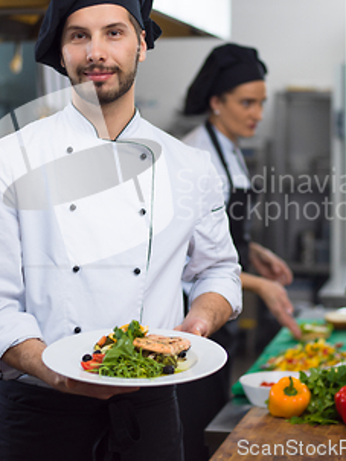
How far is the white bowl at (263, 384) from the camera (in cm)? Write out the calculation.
Opposite edges: (239, 379), (298, 378)
Real span ≈ 13.3 cm
Apparent span = √((298 - 239)² + (379 - 378)²) = 59 px
Focal length ≈ 760 px
Depth = focal length × real span / apparent span = 760 × 13.3 / 59 = 171.3 cm
